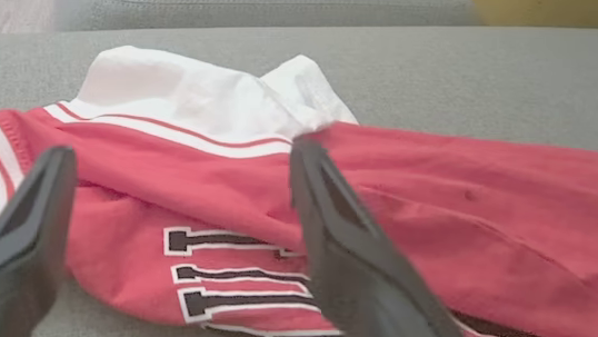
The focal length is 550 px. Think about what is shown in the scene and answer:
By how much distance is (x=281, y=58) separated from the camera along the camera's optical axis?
42.3 centimetres

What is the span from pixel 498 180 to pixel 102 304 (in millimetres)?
208

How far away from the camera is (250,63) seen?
0.407 meters

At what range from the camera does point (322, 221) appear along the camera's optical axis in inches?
3.53

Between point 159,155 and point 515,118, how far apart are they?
0.827ft

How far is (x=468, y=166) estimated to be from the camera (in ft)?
1.004

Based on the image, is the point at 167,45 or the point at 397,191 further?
the point at 167,45

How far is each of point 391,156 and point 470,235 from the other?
65 mm

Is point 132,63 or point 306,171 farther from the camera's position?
point 132,63

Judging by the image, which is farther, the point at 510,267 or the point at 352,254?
the point at 510,267

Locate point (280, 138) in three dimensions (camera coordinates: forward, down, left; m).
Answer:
(0.280, -0.016, 0.010)

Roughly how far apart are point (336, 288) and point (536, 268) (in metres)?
0.182

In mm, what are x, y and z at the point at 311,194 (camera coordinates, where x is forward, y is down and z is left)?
(96, 4, -2)

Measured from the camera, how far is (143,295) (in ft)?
0.677

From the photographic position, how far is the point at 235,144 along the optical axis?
10.71 inches

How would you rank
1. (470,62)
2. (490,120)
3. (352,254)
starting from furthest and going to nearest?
(470,62) → (490,120) → (352,254)

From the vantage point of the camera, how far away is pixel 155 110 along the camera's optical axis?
11.25 inches

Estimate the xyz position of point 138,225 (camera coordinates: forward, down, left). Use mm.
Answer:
(231, 25, 69)

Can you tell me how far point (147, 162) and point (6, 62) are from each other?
0.615 feet

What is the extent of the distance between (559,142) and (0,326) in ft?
1.232

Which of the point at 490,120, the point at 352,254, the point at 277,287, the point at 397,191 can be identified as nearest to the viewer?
the point at 352,254

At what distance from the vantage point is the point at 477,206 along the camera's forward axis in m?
0.295

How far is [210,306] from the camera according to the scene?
0.207 meters
